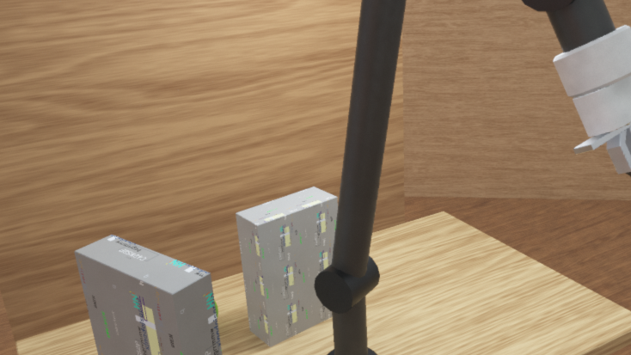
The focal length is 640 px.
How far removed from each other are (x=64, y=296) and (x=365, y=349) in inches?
27.28

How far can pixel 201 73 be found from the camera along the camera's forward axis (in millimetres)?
1297

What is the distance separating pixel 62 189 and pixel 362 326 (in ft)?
2.206

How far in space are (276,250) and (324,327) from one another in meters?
0.180

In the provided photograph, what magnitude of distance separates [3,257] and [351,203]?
2.516 feet

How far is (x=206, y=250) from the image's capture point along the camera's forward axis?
141.9cm

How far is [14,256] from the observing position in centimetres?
123.3

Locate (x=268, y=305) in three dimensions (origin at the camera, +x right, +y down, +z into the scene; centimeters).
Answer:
(-7.3, 20.1, 100.8)

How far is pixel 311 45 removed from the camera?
1.392 metres

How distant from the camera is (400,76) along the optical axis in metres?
1.523

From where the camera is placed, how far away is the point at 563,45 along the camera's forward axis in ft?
1.951

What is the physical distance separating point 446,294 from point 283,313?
310 millimetres

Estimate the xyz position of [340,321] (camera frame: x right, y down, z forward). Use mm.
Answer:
(35, 199, 885)

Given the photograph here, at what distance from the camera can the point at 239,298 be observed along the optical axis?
118.0 centimetres

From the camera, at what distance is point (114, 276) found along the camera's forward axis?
0.733 metres

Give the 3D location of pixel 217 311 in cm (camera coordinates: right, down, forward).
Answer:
(-16.5, 22.5, 108.0)

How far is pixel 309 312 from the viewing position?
1.066 metres
